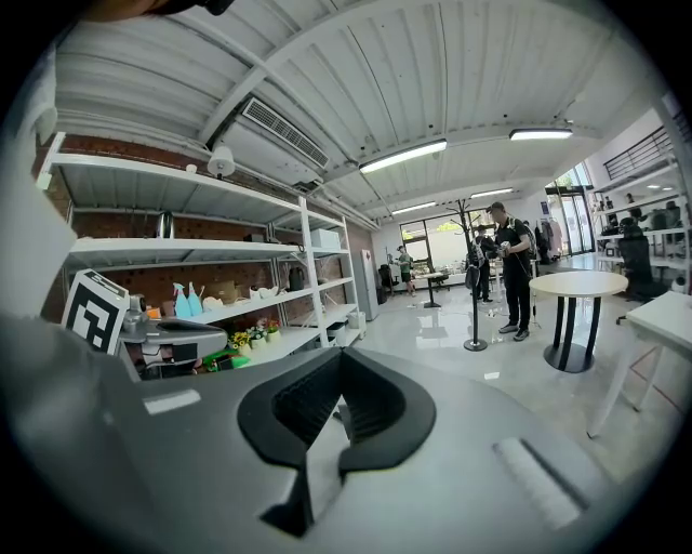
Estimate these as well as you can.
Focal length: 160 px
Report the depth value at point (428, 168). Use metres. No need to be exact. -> 2.6
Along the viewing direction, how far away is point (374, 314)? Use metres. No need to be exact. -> 3.3
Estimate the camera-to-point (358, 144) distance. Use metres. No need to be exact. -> 1.9
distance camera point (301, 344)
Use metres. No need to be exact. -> 1.3
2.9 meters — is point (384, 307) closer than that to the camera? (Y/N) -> N
